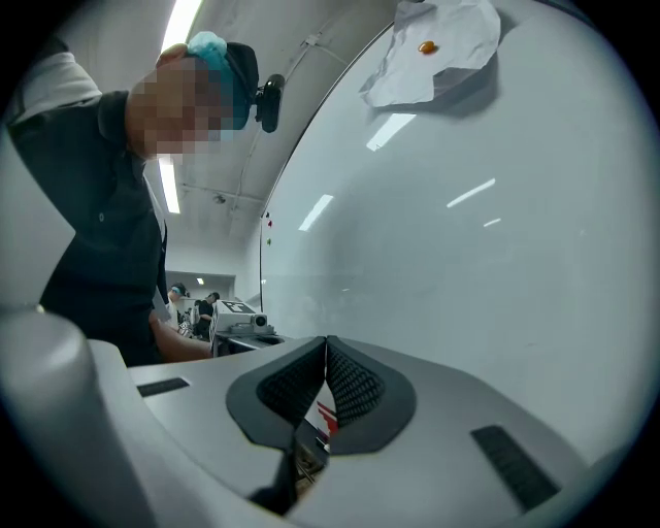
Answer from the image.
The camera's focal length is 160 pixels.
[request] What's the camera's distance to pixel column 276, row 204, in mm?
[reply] ~593 mm.
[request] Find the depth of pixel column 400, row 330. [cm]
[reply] ~15.9 cm.
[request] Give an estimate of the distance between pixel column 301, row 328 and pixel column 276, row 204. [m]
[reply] ~0.482 m.
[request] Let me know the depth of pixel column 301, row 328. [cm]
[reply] ~35.9 cm.
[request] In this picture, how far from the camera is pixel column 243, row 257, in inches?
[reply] ~138.7 in.
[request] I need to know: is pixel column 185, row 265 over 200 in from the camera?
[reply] No.
